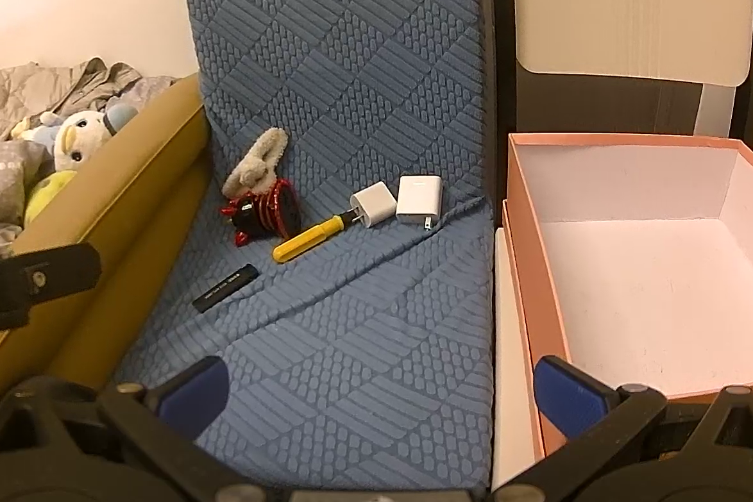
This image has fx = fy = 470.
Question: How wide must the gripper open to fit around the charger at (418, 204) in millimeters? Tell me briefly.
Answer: That'd be about 52 millimeters.

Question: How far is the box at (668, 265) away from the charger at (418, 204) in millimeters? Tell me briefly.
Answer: roughly 310 millimeters

